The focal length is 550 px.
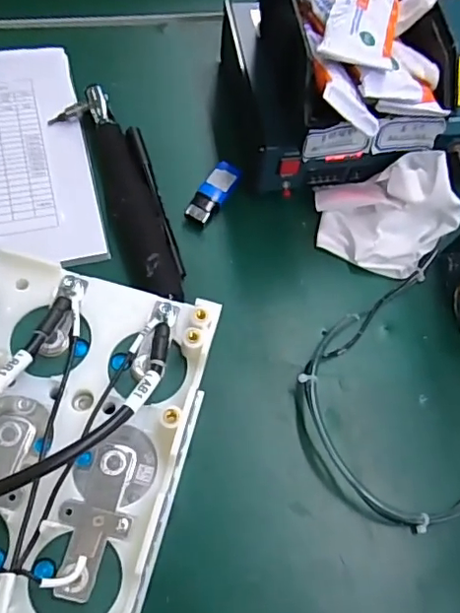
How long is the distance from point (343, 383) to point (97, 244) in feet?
0.69

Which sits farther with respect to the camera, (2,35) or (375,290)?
(2,35)

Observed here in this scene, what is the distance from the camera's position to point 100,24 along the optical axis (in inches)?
20.09

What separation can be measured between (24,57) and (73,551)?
0.44 metres

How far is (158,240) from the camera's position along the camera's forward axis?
16.10 inches

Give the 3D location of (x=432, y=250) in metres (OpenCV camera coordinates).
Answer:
(0.161, -0.044, 0.432)

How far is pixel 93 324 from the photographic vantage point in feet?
0.78

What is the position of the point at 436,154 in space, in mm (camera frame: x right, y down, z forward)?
(152, -112, 405)

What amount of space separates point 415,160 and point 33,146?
0.30 m

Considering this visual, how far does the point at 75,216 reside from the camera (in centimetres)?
43.0

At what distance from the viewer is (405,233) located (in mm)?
424

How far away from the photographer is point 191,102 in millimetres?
496

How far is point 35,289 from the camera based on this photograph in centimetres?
24.2

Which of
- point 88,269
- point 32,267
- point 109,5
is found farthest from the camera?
point 109,5

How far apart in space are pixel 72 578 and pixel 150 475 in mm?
45

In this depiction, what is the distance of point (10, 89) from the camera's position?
1.552 feet

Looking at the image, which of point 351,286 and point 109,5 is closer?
point 351,286

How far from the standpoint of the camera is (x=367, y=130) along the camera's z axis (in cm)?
34.3

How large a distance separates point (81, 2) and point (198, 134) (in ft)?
0.75

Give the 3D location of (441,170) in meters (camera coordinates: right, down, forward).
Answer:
(0.155, -0.099, 0.401)

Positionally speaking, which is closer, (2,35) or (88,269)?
(88,269)

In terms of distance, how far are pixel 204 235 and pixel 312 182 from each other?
9.7 cm

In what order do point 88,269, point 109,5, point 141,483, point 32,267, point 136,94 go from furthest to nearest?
1. point 109,5
2. point 136,94
3. point 88,269
4. point 32,267
5. point 141,483
